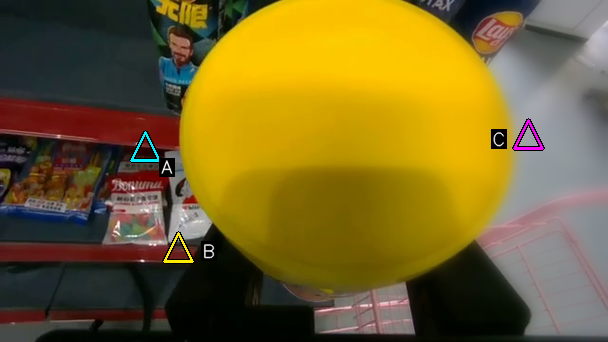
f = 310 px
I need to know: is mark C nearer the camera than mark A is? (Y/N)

N

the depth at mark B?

2.3 feet

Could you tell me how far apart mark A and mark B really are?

1.3 feet

